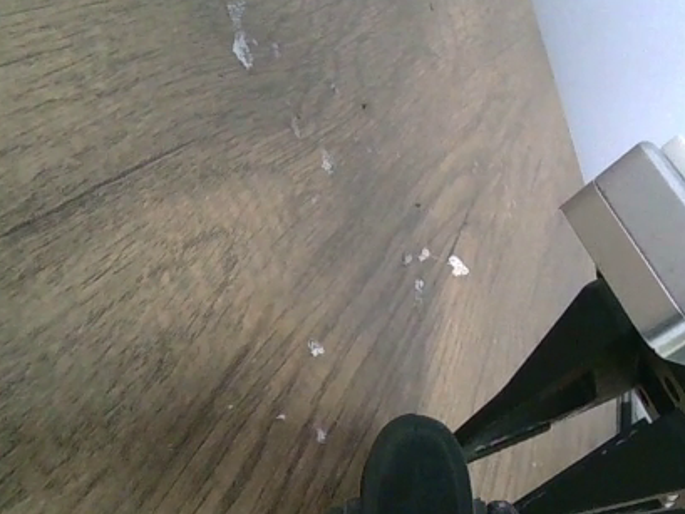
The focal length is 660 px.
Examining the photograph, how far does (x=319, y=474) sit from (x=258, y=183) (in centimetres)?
7.9

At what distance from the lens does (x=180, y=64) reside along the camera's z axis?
16.3 centimetres

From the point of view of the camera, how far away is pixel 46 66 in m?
0.131

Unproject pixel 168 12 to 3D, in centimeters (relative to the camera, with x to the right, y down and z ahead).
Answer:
(-4.1, -5.8, 16.4)

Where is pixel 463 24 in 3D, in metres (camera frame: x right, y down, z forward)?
(0.072, -0.137, 0.391)

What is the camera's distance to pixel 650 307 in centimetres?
12.3

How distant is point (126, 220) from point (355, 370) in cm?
8.8

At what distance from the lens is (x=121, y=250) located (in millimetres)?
135

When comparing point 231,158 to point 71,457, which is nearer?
point 71,457

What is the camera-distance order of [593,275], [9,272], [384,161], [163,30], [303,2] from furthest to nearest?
1. [593,275]
2. [384,161]
3. [303,2]
4. [163,30]
5. [9,272]

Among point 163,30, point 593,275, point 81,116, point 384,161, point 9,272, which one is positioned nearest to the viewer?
point 9,272

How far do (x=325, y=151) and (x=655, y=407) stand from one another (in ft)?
0.458

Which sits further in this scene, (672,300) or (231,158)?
(231,158)

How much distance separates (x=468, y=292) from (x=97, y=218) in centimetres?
19.9

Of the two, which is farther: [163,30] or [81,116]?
[163,30]

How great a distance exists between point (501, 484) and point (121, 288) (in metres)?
0.210

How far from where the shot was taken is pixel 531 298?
0.396 m

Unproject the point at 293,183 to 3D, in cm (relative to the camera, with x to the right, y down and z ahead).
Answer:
(-1.3, -2.1, 19.4)

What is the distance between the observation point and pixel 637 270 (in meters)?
0.126

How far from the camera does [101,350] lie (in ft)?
0.409

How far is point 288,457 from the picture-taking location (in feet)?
0.535

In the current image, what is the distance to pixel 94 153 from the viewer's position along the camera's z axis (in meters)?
0.135

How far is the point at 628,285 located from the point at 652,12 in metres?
0.596
